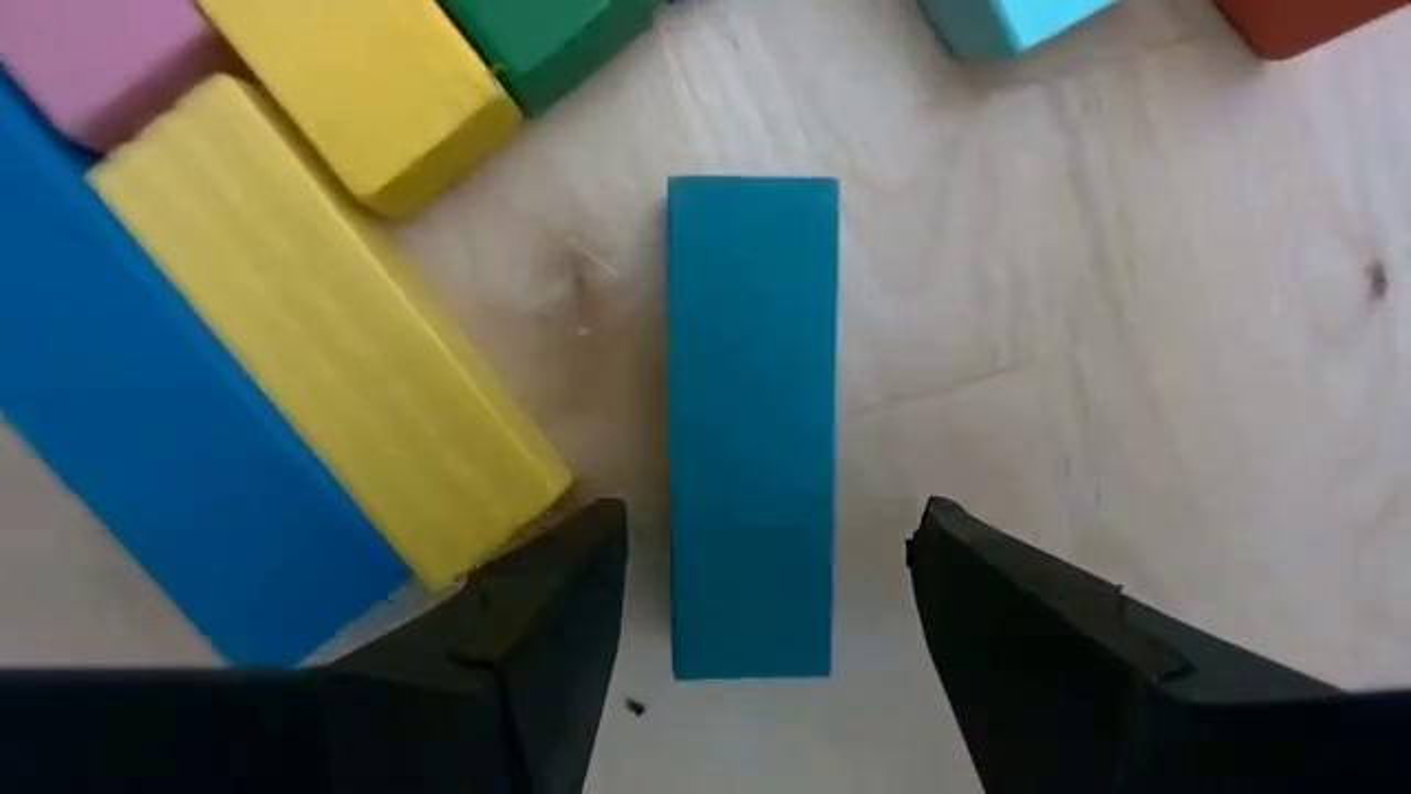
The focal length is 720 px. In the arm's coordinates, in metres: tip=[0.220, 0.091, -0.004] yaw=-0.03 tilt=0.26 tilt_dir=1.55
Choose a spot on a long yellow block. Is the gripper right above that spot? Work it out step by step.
Long yellow block: at (331, 351)
Going straight down, the gripper lands at: (778, 522)
Gap right in the picture ≈ -0.063 m
Gap up in the picture ≈ 0.026 m
Picture right, in the arm's axes = (cos(yaw), sin(yaw)) = (cos(-0.03), sin(-0.03)) = (1.000, -0.030)
Picture up, in the arm's axes = (-sin(yaw), cos(yaw)) = (0.030, 1.000)
Move = gap right × picture right + gap up × picture up = -0.063 × (1.000, -0.030) + 0.026 × (0.030, 1.000) = (-0.062, 0.028) m
Goal = tip + move = (0.220, 0.091) + (-0.062, 0.028) = (0.158, 0.119) m
Distance to move = √((-0.062)² + 0.028²) = 0.068 m
Lined up (within 0.02 m)? 0.068 ≥ 0.02, so no
